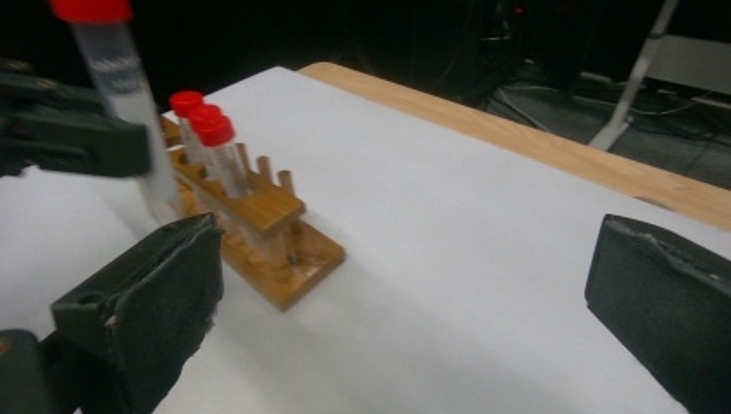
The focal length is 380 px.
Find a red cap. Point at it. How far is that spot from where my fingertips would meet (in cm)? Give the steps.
Where the fingertips would meet: pixel (394, 228), depth: about 11.2 cm
Red cap: pixel (214, 130), depth: about 21.2 cm
Ahead = object depth - fingertip depth = 21.2 - 11.2 = 10.0 cm
Right of the fingertips: about -9.4 cm
Down from the fingertips: about -5.0 cm
Total distance = sqrt(ahead^2 + right^2 + down^2) = sqrt(10.0^2 + (-9.4)^2 + (-5.0)^2) = 14.6 cm
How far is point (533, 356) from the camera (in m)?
0.241
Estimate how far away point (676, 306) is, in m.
0.066
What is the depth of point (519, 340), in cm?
24.9
